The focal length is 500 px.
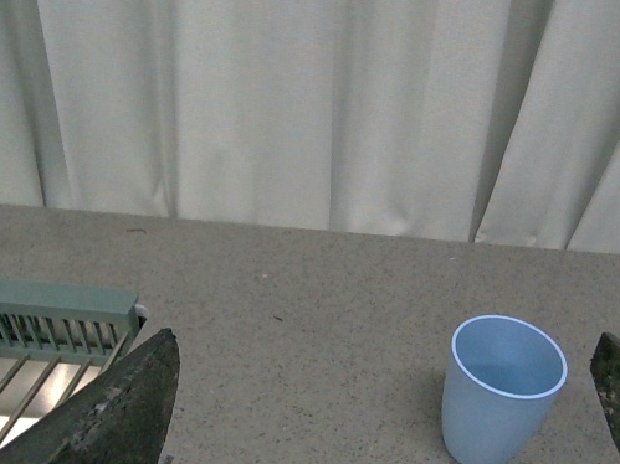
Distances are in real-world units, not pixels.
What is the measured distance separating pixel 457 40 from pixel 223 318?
0.38 m

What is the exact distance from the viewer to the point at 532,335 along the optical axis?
0.36 meters

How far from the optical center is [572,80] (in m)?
0.53

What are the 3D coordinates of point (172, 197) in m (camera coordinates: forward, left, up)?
(0.680, 0.184, 0.045)

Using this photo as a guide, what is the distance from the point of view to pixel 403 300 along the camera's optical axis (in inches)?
21.49

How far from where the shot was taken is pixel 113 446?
0.07 meters

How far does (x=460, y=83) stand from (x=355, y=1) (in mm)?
141

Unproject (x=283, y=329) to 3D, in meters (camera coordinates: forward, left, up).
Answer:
(0.500, 0.026, -0.099)

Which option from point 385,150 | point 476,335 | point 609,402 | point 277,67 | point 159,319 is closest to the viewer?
point 609,402

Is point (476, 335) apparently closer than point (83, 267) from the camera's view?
Yes

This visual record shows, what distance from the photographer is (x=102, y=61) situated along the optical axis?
1.903ft

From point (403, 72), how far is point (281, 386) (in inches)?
14.22

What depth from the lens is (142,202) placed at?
67.9 centimetres

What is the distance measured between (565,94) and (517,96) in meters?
0.05

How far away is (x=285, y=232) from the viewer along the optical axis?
0.66 meters

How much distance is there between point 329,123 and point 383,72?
8.3cm

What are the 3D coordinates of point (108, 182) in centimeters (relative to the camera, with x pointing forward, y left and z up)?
(66.3, 26.1, 6.3)

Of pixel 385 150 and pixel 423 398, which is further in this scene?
pixel 385 150

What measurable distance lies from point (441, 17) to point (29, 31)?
46.0 centimetres

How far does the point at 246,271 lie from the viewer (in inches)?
22.97

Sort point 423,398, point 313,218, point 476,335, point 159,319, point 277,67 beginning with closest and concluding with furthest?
point 476,335 < point 423,398 < point 159,319 < point 277,67 < point 313,218

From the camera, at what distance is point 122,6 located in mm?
554

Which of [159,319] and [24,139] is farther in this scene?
[24,139]
